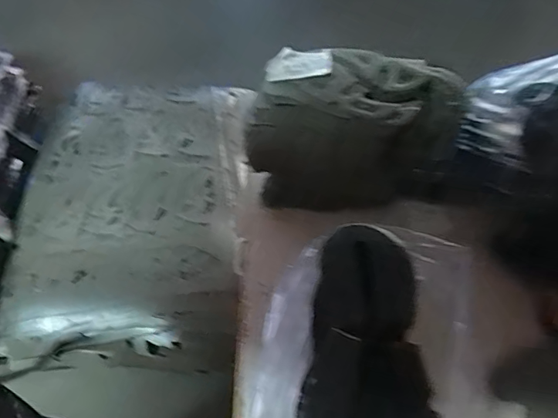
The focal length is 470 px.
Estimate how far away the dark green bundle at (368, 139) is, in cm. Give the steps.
Edges: (245, 126), (460, 126)
Real size: about 26.9 cm
Size in the image = 460 - 245 = 215 px
Depth = focal length * real size / size in the image = 470 * 26.9 / 215 = 58.8 cm
